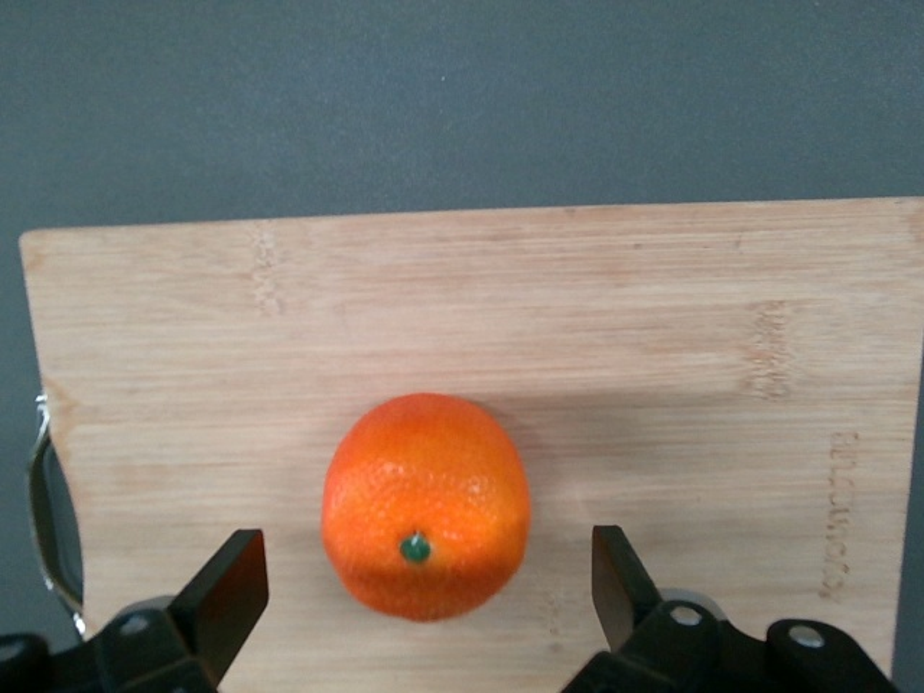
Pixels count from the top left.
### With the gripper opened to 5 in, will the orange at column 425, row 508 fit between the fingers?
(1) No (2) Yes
(2)

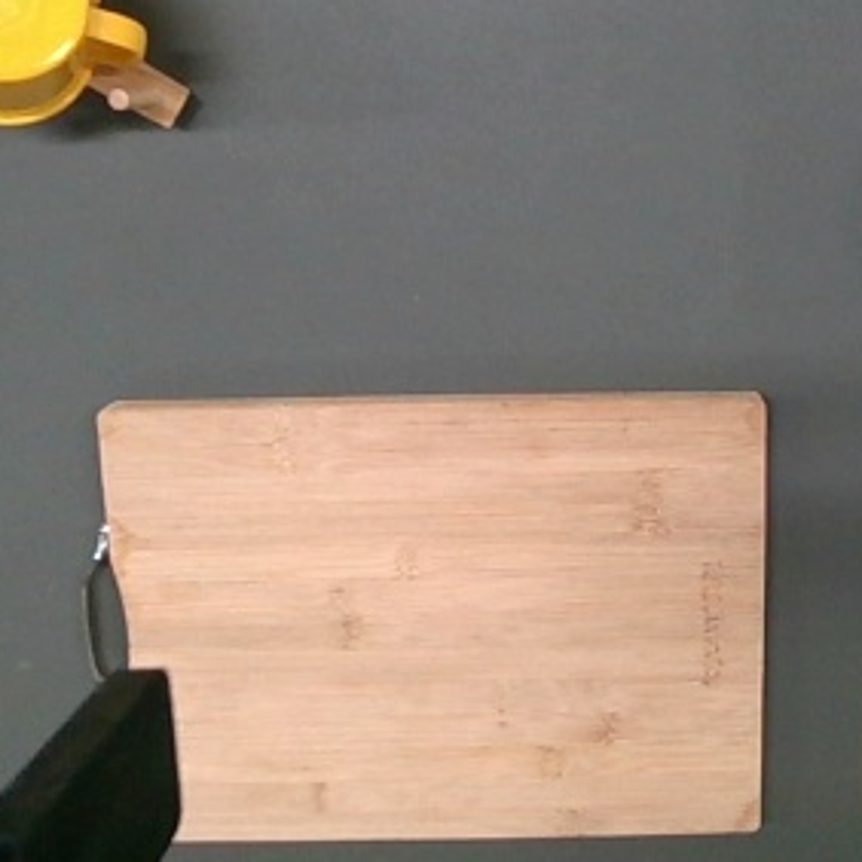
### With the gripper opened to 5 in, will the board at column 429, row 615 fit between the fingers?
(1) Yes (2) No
(2)

